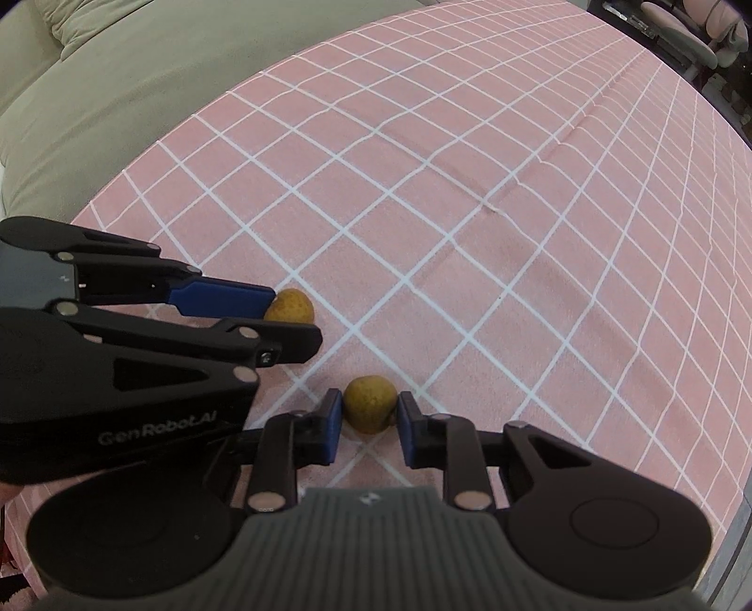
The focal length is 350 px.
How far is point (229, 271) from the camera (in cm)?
18.6
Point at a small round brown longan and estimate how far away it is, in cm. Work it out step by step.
Location: (369, 399)
Endpoints: (370, 375), (370, 434)
Apparent span = 434 − 375 = 59 px
Real span ≈ 2.5 cm
Distance from the camera = focal length × real span ÷ apparent span = 350 × 2.5 ÷ 59 = 14.8 cm
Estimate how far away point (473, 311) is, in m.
0.180
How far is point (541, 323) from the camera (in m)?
0.179
